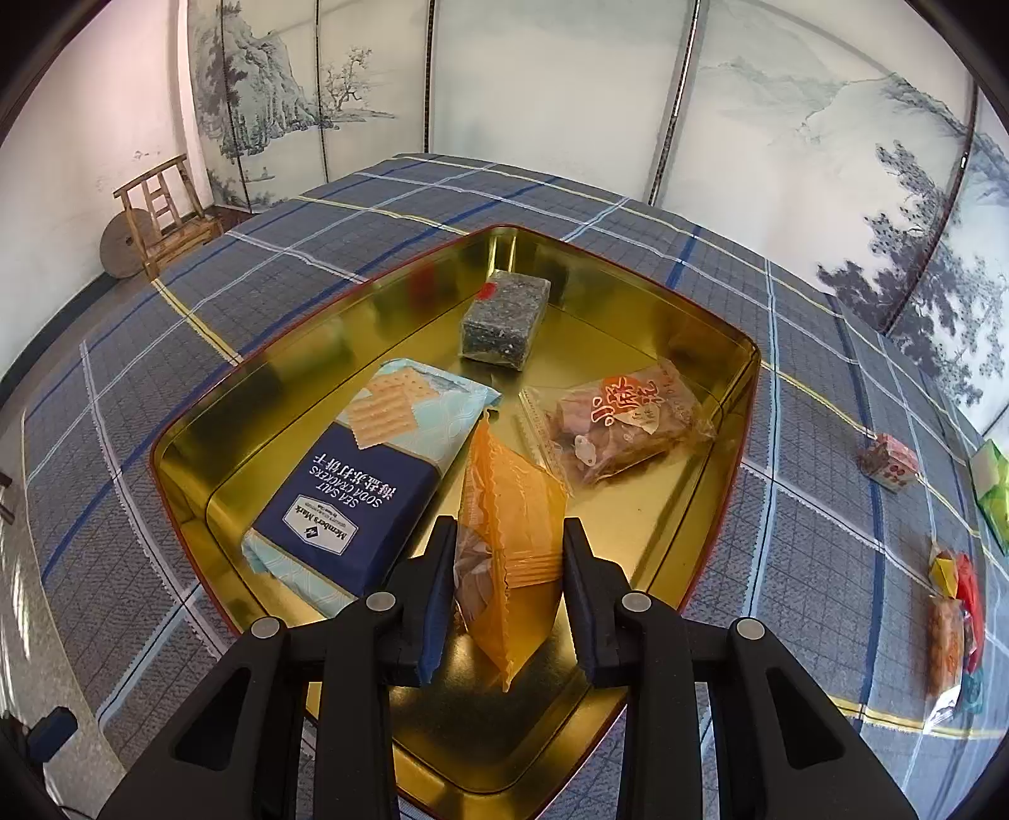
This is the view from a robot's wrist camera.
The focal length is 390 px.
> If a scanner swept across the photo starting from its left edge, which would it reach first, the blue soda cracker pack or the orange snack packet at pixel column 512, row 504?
the blue soda cracker pack
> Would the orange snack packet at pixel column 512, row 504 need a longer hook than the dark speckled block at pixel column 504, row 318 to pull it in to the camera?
no
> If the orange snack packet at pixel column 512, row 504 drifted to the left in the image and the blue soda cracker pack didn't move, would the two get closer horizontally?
yes
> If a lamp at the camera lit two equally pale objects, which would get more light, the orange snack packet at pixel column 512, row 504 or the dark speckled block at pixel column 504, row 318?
the orange snack packet
